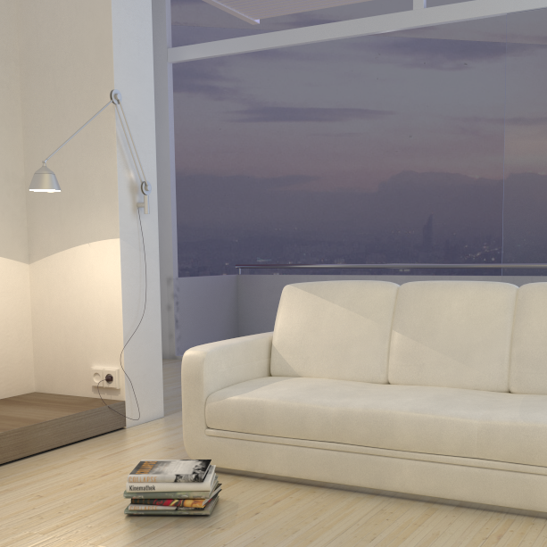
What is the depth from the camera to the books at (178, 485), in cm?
312.6
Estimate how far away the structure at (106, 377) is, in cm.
457.9
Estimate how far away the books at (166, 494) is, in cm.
312.9
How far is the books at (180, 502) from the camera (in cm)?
312.8
